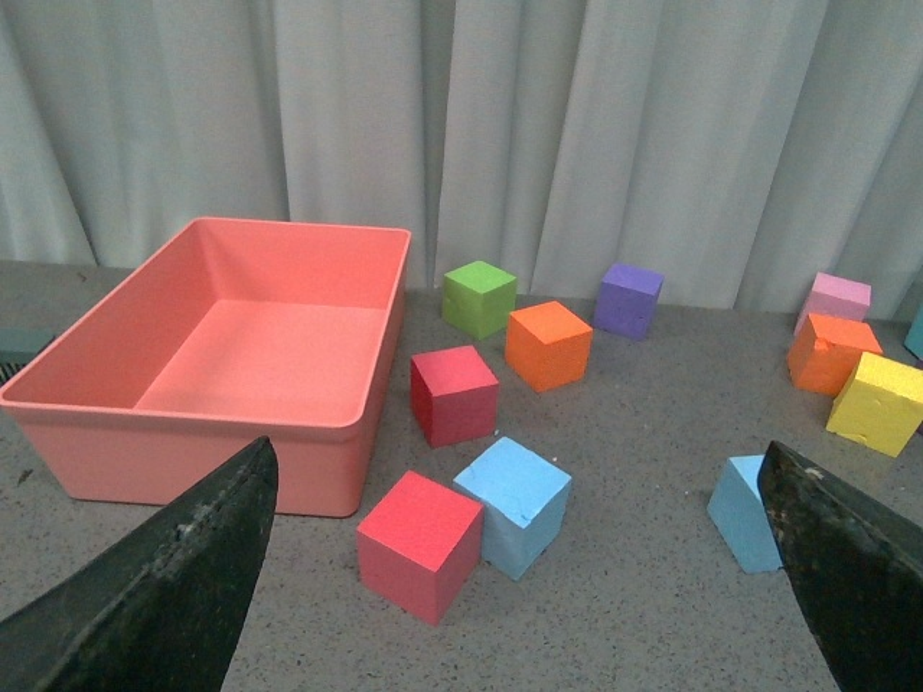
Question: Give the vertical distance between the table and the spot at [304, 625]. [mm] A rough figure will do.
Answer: 0

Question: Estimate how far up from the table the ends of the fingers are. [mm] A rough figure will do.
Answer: 277

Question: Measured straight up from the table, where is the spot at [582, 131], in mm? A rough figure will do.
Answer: 210

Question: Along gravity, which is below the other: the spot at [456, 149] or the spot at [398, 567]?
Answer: spot at [398, 567]

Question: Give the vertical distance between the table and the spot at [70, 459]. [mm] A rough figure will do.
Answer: 52

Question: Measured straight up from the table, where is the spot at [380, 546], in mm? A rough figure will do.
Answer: 55

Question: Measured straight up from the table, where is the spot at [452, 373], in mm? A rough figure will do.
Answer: 60

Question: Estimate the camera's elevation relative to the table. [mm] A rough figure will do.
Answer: 348

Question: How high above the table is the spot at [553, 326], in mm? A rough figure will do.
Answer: 59

